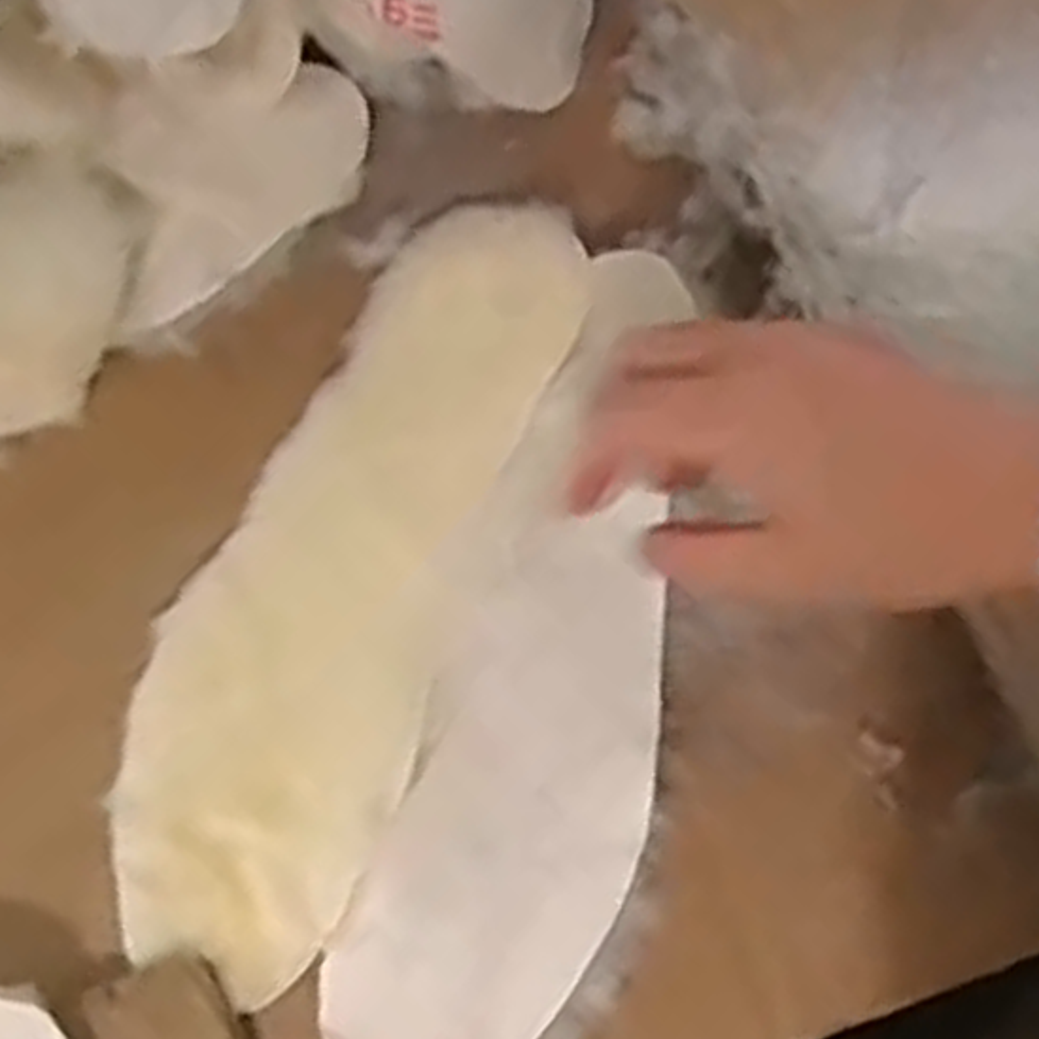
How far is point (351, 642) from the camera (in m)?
0.473
